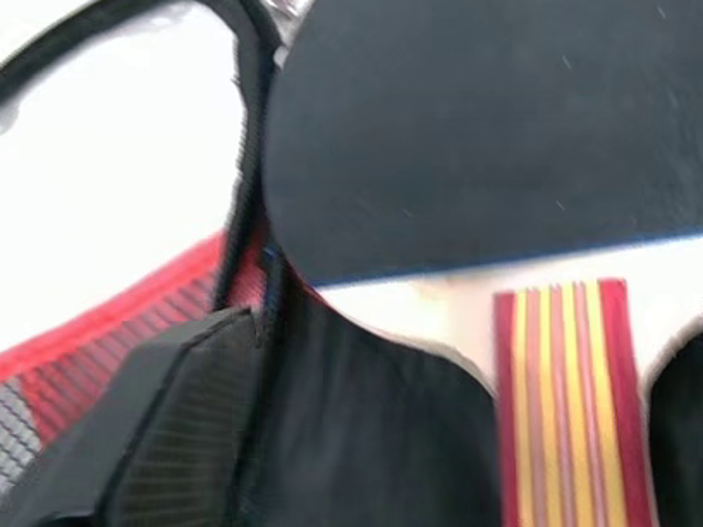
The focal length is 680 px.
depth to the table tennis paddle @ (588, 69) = 157mm
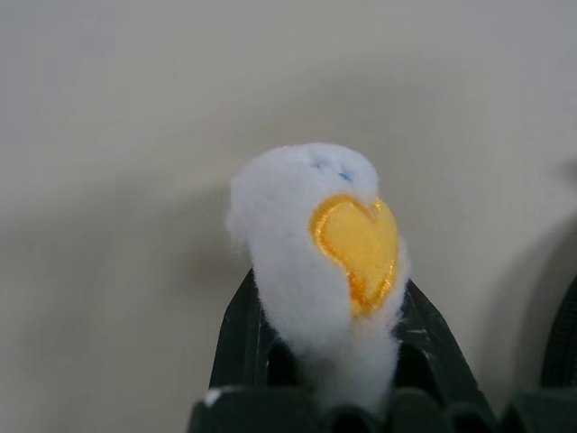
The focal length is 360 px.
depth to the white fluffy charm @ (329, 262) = 61mm
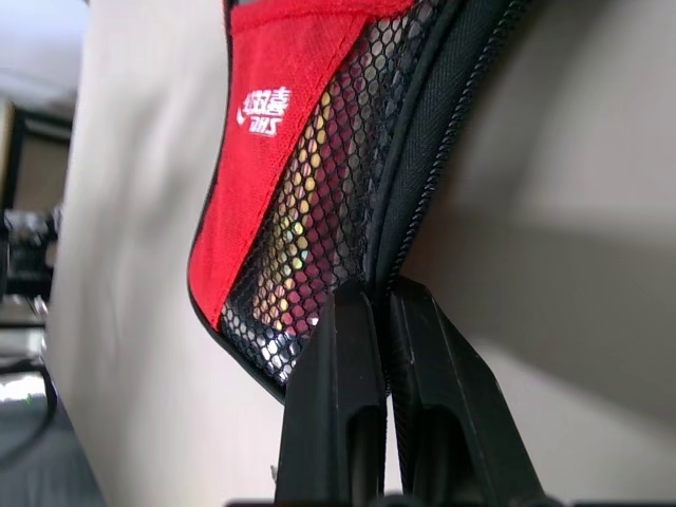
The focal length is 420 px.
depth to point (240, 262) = 131mm
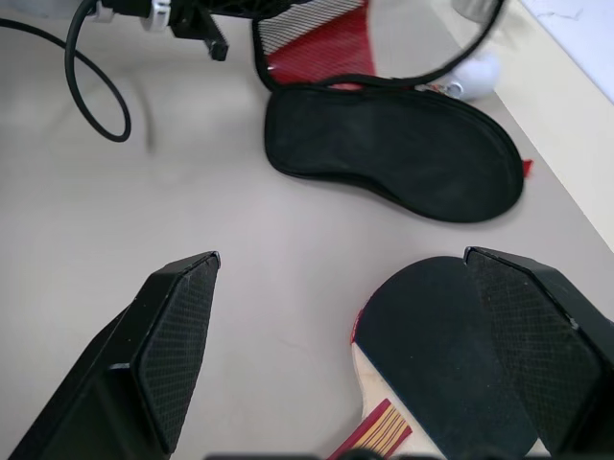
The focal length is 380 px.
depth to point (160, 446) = 69mm
